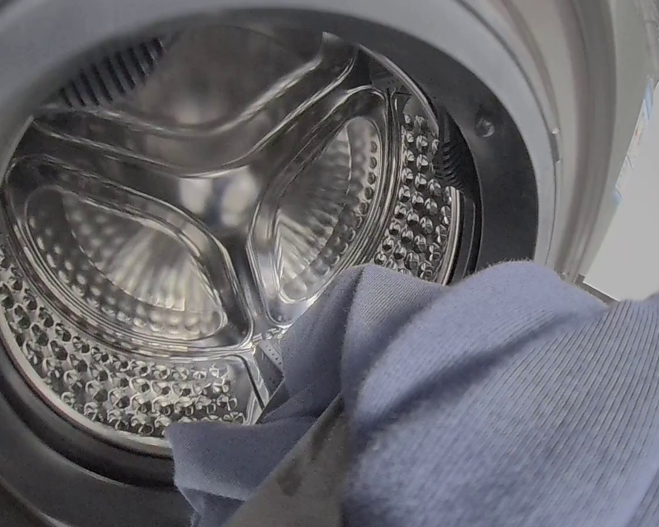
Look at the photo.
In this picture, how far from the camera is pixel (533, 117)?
9.5 cm.
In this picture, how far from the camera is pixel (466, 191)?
17.9 cm.
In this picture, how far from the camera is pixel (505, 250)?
17.6 cm.
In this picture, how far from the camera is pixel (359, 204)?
45.9 cm.
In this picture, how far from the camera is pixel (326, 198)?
42.4 cm.
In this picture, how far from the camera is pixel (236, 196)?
34.9 cm.
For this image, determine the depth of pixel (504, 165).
12.7 cm.
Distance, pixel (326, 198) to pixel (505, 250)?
28.8 cm.
